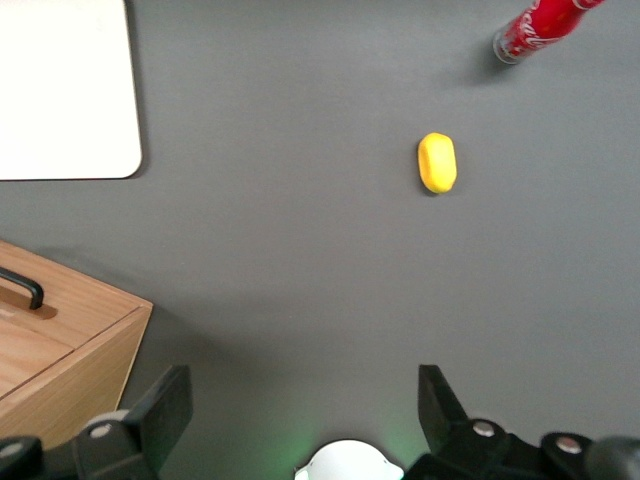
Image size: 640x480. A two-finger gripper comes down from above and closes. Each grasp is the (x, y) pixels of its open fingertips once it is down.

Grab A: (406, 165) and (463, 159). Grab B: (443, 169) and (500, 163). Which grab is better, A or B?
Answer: A

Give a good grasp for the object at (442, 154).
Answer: [[411, 166], [458, 160]]

